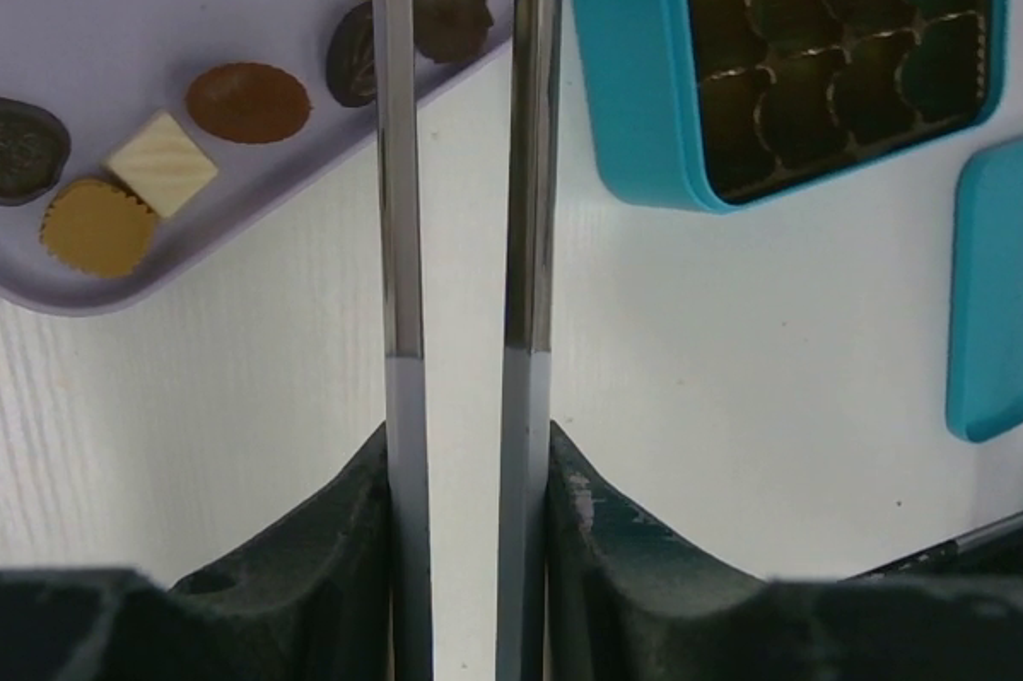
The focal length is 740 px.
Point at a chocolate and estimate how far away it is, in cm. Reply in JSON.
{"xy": [164, 164], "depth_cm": 22.0}
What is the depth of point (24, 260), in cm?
22.2
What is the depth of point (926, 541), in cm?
48.8
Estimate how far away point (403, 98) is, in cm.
10.2
